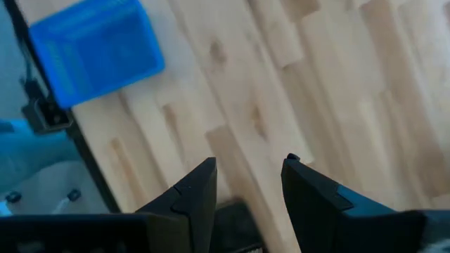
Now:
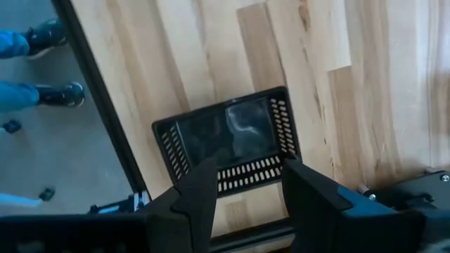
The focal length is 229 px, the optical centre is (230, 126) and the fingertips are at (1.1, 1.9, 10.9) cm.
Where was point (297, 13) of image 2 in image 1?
[254, 129]
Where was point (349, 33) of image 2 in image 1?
[304, 136]
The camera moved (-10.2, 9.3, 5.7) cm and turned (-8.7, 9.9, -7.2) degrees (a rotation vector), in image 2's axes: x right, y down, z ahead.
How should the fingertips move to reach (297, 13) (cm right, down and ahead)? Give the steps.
Match in image 1: (254, 129)
Lens distortion: small
Without the rotation = (254, 129) rotated by (8.7, -9.9, 7.2) degrees = (216, 95)
Disparity in y = 95 - 13 = 82 px
Pixels from centre = 95 - 126 = -31 px
Depth = (focal length * move down - pixels from centre * move ahead) / disparity = (229 * 9.3 - (-31) * 5.7) / 82 = (2129.7 - (-176.7)) / 82 = 2306.4 / 82 = 28.1 cm
Right of the camera: about 8.3 cm
Down from the camera: about -14.1 cm
Offset = (right, down, depth) - fingertips = (8.3, -14.1, 28.1) - (1.1, 1.9, 10.9) = (7.2, -16.0, 17.2) cm
Is that point where the fingertips would close? no
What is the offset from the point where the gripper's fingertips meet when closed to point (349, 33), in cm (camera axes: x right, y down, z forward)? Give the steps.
Match in image 1: (304, 136)
Lens distortion: small
Without the rotation = (304, 136) rotated by (8.7, -9.9, 7.2) degrees = (263, 108)
Disparity in x = 263 - 349 = -86 px
Pixels from centre = 263 - 230 = 33 px
Depth = (focal length * move right - pixels from centre * move ahead) / disparity = (229 * (-10.2) - 33 * 5.7) / (-86) = (-2335.8 - 188.1) / (-86) = -2523.9 / (-86) = 29.3 cm
Right of the camera: about 15.4 cm
Down from the camera: about -12.2 cm
Offset = (right, down, depth) - fingertips = (15.4, -12.2, 29.3) - (1.1, 1.9, 10.9) = (14.3, -14.1, 18.4) cm
Is that point where the fingertips would close? no
